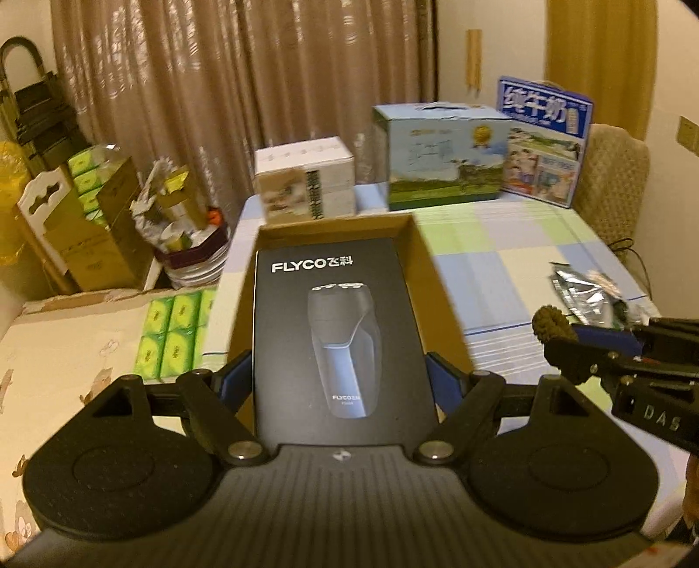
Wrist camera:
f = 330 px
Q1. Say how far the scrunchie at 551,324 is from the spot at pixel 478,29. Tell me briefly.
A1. Best guess: 1096 mm.

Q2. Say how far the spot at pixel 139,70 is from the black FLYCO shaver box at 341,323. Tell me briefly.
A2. Best guess: 1679 mm.

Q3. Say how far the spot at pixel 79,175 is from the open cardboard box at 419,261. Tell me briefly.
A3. Best guess: 1327 mm.

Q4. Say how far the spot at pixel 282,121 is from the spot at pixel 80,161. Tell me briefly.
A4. Best guess: 943 mm.

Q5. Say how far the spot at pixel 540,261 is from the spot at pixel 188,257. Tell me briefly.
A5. Best guess: 1030 mm.

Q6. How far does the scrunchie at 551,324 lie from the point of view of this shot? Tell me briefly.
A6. 160 mm from the camera.

